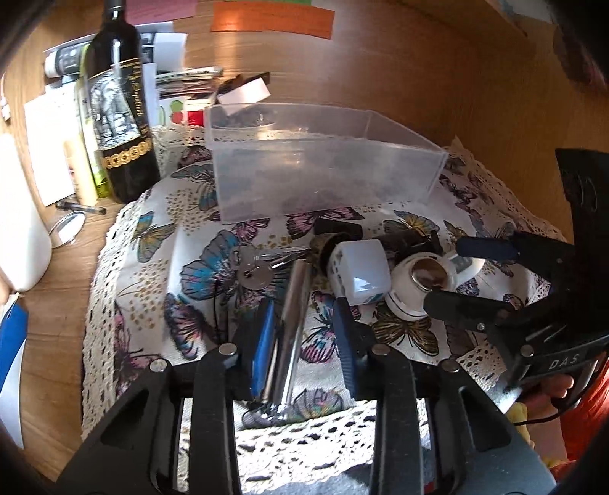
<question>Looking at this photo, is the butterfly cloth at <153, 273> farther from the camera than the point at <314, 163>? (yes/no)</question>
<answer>No</answer>
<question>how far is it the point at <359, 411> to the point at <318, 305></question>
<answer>Roughly 73 mm</answer>
